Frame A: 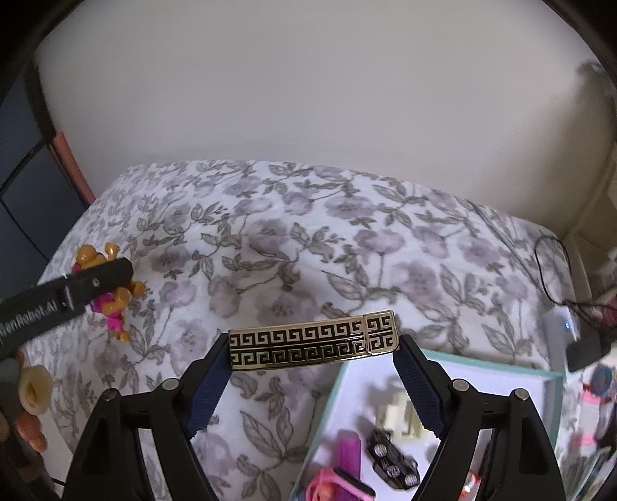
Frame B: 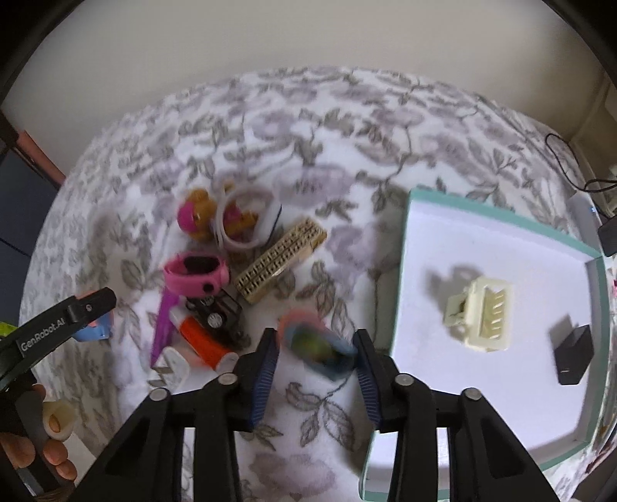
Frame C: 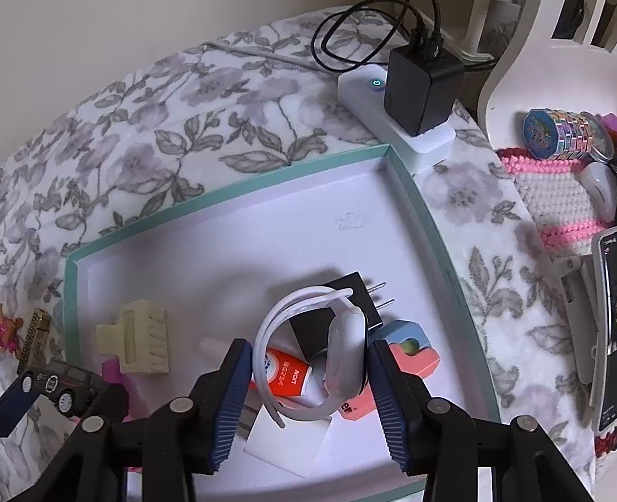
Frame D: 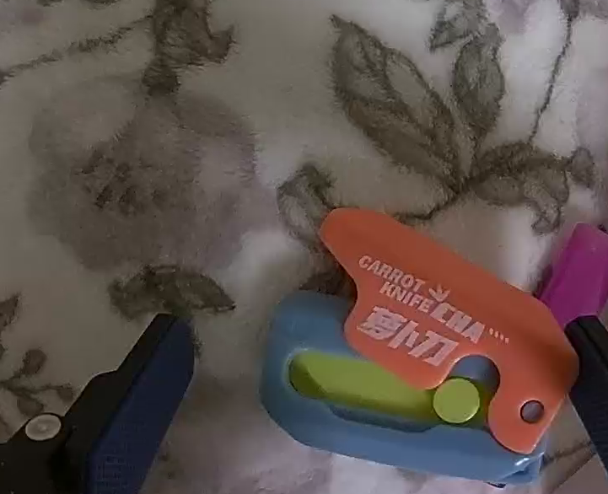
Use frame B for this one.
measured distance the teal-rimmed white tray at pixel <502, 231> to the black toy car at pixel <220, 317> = 25.1 centimeters
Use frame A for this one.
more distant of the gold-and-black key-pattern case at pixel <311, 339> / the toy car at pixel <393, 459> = The toy car
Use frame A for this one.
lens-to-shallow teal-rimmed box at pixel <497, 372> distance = 18.6 centimeters
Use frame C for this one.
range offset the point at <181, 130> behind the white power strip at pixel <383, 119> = 5.2 centimeters
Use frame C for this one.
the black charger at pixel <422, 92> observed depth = 17.8 centimeters
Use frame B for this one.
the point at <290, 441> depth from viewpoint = 14.4 centimeters
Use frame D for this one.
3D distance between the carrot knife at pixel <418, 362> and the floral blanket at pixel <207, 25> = 11.1 centimeters
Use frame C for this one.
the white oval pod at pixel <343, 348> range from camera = 11.9 centimeters
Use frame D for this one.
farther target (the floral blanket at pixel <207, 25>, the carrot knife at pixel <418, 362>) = The floral blanket
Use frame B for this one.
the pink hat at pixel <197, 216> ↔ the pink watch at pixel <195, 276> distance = 6.0 centimeters
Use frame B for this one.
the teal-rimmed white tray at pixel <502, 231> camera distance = 17.0 centimeters
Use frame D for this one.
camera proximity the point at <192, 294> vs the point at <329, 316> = The point at <329, 316>
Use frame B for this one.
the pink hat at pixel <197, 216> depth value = 18.1 centimeters
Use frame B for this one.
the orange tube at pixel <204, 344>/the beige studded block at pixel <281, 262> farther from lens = The beige studded block
